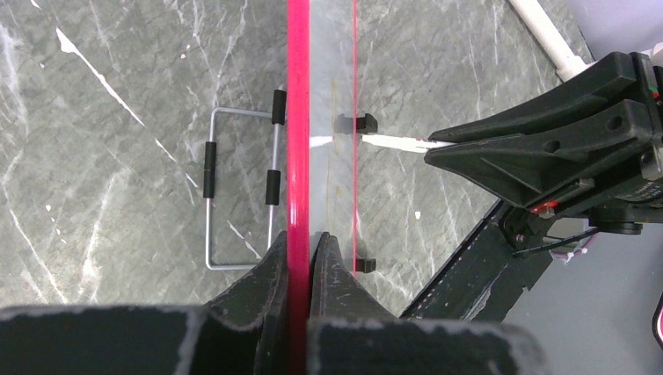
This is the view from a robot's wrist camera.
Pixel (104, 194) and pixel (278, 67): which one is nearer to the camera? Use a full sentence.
For pixel (104, 194) versus pixel (278, 67), closer to the camera is pixel (104, 194).
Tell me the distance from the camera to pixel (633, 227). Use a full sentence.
In camera coordinates, pixel (633, 227) has a depth of 40.7 cm.
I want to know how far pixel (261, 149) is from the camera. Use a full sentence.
The camera depth at pixel (261, 149) is 37.8 cm.
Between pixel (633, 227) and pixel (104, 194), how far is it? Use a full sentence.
The direct distance between pixel (104, 194) and pixel (633, 227) works out to 52.6 cm.
